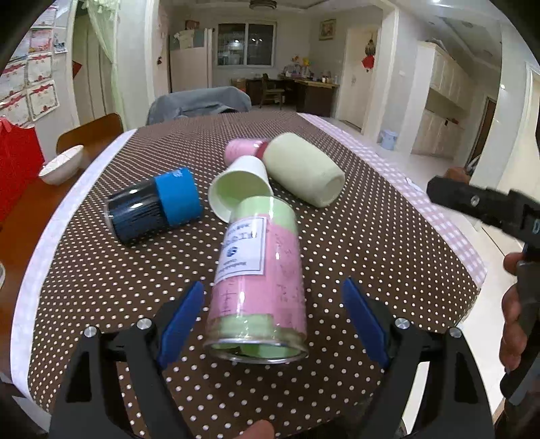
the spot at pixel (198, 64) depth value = 255.7 centimetres
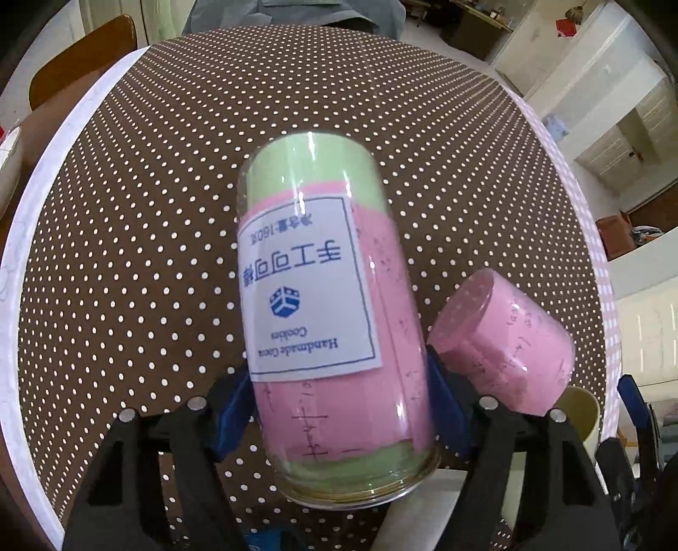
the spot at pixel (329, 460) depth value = 6.5 centimetres
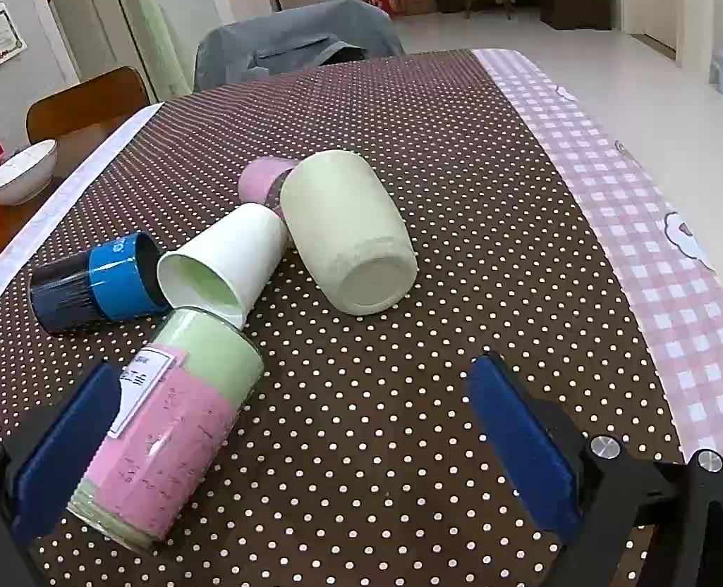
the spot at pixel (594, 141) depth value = 40.1 centimetres
